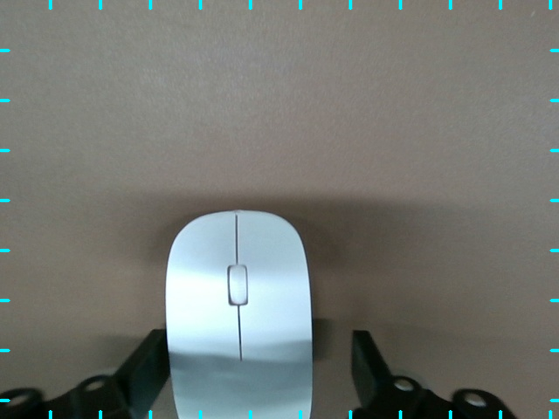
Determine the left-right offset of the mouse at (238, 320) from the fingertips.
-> 0.7 cm to the left.
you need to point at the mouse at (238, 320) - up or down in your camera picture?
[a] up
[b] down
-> a
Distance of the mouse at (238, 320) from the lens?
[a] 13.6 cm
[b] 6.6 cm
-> a
